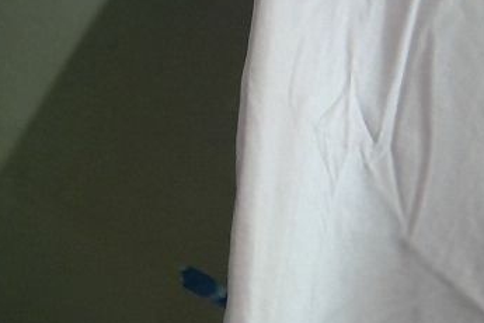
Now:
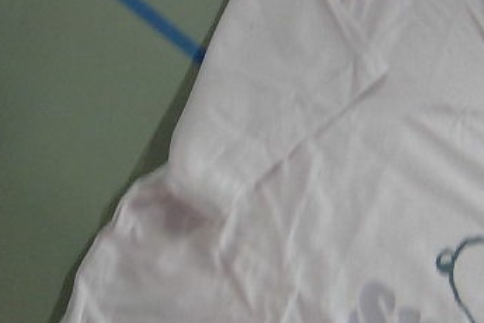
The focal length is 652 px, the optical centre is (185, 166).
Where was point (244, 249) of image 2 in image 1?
out of view
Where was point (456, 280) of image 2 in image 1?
out of view
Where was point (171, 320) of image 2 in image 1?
out of view
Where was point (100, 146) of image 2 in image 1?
out of view
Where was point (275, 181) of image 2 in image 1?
out of view
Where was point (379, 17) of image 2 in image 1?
out of view
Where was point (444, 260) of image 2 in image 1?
out of view
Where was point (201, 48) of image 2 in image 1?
out of view
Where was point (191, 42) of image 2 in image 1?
out of view
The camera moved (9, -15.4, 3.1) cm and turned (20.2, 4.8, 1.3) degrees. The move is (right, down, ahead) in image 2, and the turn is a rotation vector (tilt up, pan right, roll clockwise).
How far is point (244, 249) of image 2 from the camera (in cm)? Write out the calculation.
Same point in image 1: out of view, so can't triangulate
Depth by eye ~ 36.3 cm
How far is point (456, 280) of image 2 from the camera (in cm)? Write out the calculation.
Same point in image 1: out of view, so can't triangulate
Depth by eye ~ 40.8 cm
